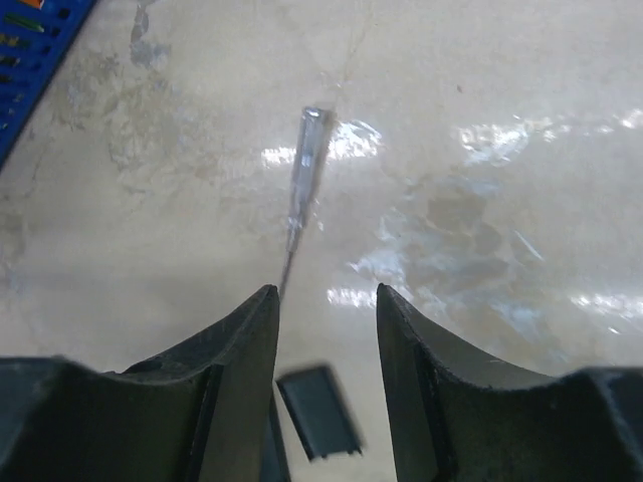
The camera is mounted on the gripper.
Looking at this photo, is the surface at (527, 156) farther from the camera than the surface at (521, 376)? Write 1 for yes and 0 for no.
1

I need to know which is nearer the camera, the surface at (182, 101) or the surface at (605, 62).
the surface at (605, 62)

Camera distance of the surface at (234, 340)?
9.2cm

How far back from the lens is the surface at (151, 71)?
26.4cm

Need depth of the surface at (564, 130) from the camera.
18.7cm

